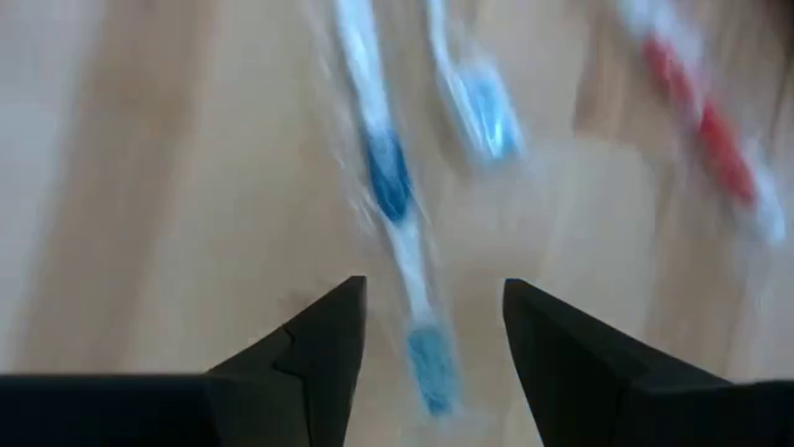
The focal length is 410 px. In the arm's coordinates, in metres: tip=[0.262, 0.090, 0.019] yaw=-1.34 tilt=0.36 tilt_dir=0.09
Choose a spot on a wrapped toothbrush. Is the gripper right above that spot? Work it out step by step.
Wrapped toothbrush: at (396, 236)
Where the gripper would land: (421, 277)
Error right in the image ~ -0.009 m
Error up in the image ~ 0.014 m
Image right, in the arm's axes = (cos(yaw), sin(yaw)) = (cos(-1.34), sin(-1.34)) = (0.229, -0.973)
Image up, in the arm's axes = (-sin(yaw), cos(yaw)) = (0.973, 0.229)
Move = error right * image right + error up * image up = -0.009 * (0.229, -0.973) + 0.014 * (0.973, 0.229) = (0.012, 0.012) m
Goal = tip + move = (0.262, 0.090) + (0.012, 0.012) = (0.274, 0.102) m
Distance to move = sqrt(0.012**2 + 0.012**2) = 0.017 m
Lined up (within 0.02 m)? 0.017 < 0.02, so yes
